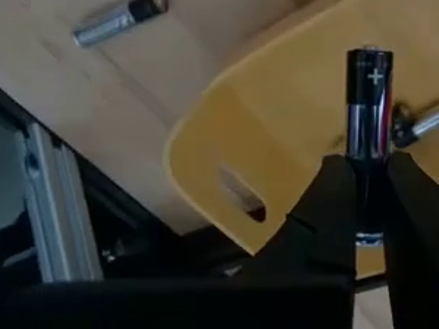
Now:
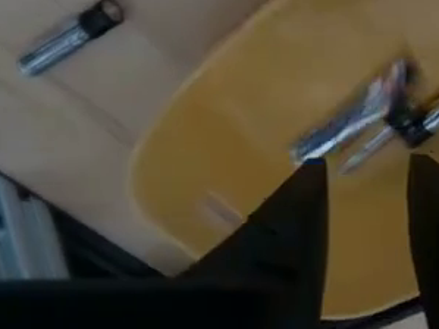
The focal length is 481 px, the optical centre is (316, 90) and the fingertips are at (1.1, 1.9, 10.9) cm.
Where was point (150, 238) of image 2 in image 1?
[166, 195]
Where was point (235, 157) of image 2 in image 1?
[250, 138]
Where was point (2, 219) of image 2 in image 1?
[37, 161]
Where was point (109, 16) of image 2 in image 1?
[156, 6]
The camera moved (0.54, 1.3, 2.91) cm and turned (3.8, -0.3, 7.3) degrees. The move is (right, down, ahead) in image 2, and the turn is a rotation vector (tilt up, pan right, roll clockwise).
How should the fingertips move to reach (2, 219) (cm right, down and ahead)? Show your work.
Match in image 1: (37, 161)
Lens distortion: small
With the camera's turn undone = (37, 161) rotated by (-3.8, 0.3, -7.3) degrees = (50, 229)
Parallax in x = 50 - 2 = 48 px
Pixels from centre = 50 - 316 = -266 px
Depth = (focal length × move right - pixels from centre × move ahead) / parallax = (481 × 0.54 - (-266) × 2.91) / 48 = (259.74 - (-774.06)) / 48 = 1033.8 / 48 = 21.5 cm
Right of the camera ≈ -14.3 cm
Down from the camera ≈ 5.8 cm
From the fingertips = (right, down, depth) - fingertips = (-14.3, 5.8, 21.5) - (1.1, 1.9, 10.9) = (-15.4, 3.9, 10.6) cm
Would closing now pinch that exact spot? no
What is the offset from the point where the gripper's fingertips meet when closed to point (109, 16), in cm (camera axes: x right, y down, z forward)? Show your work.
Match in image 1: (156, 6)
Lens distortion: small
With the camera's turn undone = (156, 6) rotated by (-3.8, 0.3, -7.3) degrees = (153, 59)
Parallax in x = 153 - 109 = 44 px
Pixels from centre = 153 - 316 = -163 px
Depth = (focal length × move right - pixels from centre × move ahead) / parallax = (481 × 0.54 - (-163) × 2.91) / 44 = (259.74 - (-474.33)) / 44 = 734.07 / 44 = 16.7 cm
Right of the camera = (x - centre x) × depth / focal length = (109 - 316) × 16.7 / 481 = -7.2 cm
Down from the camera = (y - centre y) × depth / focal length = (16 - 90) × 16.7 / 481 = -2.6 cm
From the fingertips = (right, down, depth) - fingertips = (-7.2, -2.6, 16.7) - (1.1, 1.9, 10.9) = (-8.3, -4.5, 5.8) cm
Would closing now pinch that exact spot? no
